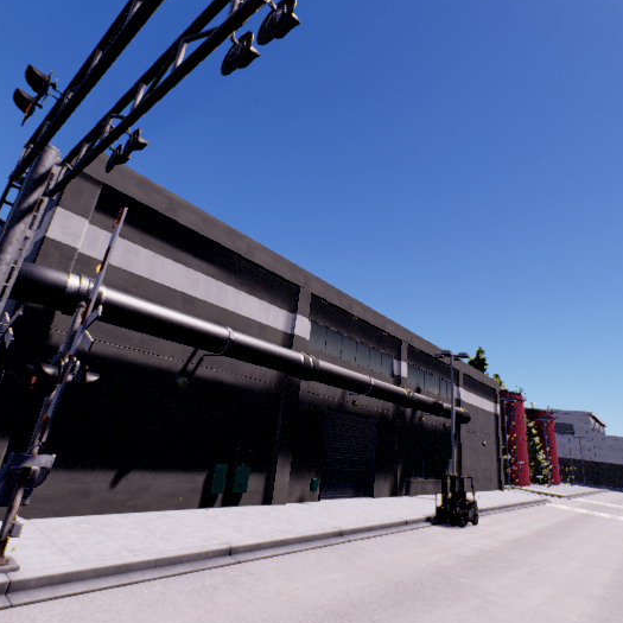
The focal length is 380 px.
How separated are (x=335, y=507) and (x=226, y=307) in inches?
416

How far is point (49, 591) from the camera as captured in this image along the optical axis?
23.2ft

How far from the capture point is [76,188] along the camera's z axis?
1153 cm

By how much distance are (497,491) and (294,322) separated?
3176 cm

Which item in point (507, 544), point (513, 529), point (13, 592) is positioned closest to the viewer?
point (13, 592)

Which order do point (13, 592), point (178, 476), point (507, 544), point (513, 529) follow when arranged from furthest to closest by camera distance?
point (513, 529), point (507, 544), point (178, 476), point (13, 592)

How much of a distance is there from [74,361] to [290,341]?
11.3 meters

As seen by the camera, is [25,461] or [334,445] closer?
[25,461]

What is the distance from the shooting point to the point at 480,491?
35.8 meters

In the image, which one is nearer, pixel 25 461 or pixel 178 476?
pixel 25 461

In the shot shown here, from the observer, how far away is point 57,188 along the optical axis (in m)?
8.63

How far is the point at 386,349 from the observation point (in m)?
25.9

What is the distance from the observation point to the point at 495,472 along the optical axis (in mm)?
40022

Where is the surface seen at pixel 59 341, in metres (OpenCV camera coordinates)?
(-7.46, 0.86, 11.08)

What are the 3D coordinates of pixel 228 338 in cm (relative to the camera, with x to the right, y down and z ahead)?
(-308, 98, 1402)

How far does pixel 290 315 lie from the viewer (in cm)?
1893

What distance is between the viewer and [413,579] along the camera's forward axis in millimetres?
10797

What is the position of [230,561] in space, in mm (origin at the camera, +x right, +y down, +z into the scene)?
(-2048, 6272, 9903)

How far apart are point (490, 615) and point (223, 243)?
1408 cm

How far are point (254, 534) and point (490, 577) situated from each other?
281 inches

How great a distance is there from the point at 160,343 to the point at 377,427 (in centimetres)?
1534

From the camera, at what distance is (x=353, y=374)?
20.1 metres

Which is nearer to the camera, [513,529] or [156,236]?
[156,236]
